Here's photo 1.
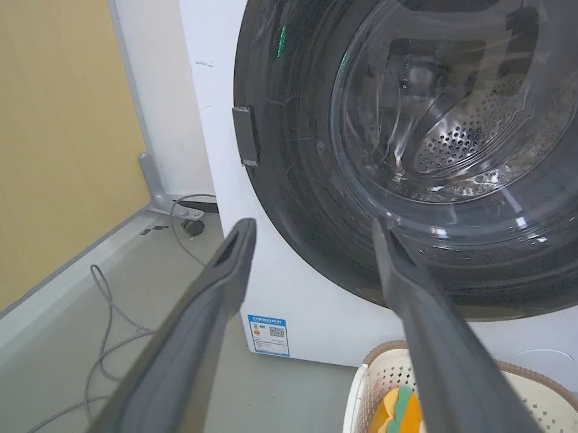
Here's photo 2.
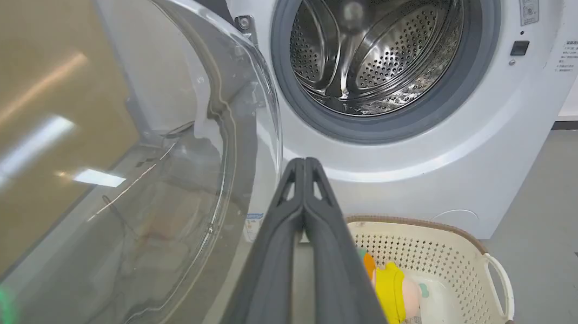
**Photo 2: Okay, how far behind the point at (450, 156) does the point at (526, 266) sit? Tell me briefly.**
0.093 m.

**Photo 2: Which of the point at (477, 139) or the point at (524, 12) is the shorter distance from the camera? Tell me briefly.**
That's the point at (524, 12).

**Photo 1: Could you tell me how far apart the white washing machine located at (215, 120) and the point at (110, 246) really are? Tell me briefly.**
Around 0.784 m.

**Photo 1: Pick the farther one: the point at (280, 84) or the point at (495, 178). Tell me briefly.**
the point at (495, 178)

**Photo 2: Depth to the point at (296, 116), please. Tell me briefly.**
The depth is 0.466 m.

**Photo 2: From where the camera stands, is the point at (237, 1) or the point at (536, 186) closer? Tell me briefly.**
Closer: the point at (237, 1)

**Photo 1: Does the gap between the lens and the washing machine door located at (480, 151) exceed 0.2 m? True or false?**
true

